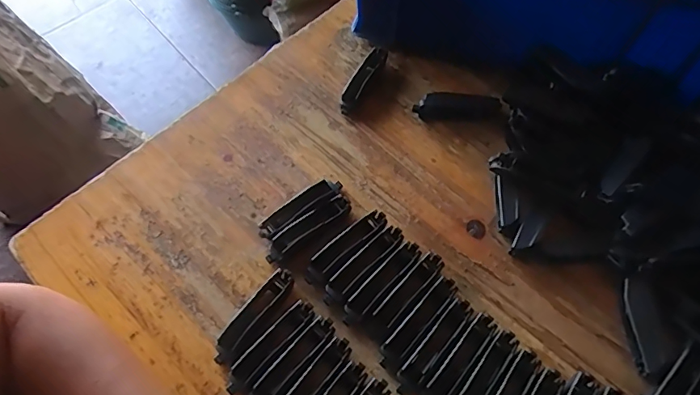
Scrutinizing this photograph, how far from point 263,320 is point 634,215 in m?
0.272

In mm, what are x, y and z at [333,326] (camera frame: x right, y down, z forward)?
(-12, 91, 328)

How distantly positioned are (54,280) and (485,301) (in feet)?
1.052

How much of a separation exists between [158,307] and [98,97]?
1048mm

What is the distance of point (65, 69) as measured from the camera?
1.099m

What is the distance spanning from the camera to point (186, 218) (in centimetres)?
37.7

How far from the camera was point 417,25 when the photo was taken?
16.87 inches

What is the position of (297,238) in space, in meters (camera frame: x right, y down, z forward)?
(-0.039, 0.031, 0.349)

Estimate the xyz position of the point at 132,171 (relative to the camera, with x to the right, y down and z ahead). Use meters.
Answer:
(-0.184, -0.022, 0.394)

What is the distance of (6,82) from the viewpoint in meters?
0.904

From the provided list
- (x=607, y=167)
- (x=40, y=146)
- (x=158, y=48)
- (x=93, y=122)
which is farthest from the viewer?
(x=158, y=48)

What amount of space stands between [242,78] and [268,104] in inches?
1.46

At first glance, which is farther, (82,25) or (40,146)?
(82,25)

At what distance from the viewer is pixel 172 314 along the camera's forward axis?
341 mm

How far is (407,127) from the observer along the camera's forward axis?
0.416 meters

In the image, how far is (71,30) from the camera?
144.3 cm

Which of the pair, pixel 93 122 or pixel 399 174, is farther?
pixel 93 122

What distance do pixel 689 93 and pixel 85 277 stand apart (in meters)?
0.510

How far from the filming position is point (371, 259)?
0.344 metres

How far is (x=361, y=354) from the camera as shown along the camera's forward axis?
32.9 cm

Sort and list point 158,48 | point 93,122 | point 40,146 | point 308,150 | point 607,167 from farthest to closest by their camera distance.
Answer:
point 158,48 → point 93,122 → point 40,146 → point 308,150 → point 607,167

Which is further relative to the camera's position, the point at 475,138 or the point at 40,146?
the point at 40,146

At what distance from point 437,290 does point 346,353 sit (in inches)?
3.09
